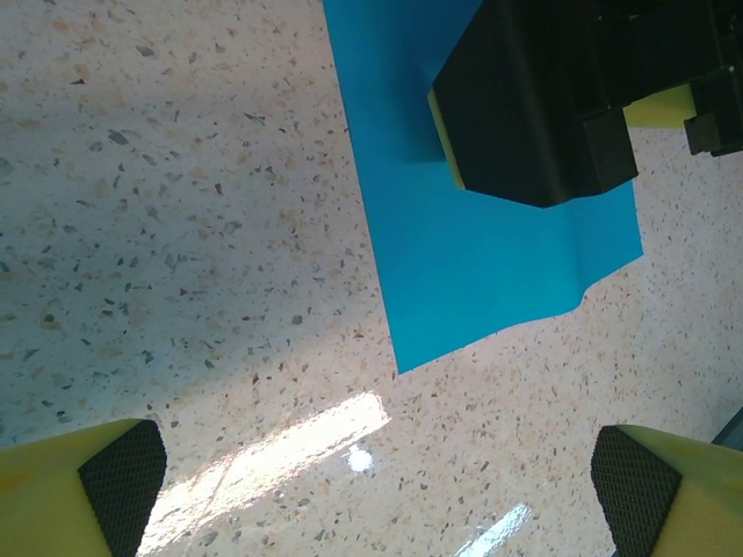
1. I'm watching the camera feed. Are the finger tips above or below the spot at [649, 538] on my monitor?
above
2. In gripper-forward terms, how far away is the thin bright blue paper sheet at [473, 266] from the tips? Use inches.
4.3 inches
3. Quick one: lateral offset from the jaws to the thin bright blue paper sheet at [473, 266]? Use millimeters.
40 millimeters to the right
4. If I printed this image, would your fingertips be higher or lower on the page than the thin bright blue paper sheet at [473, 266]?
lower
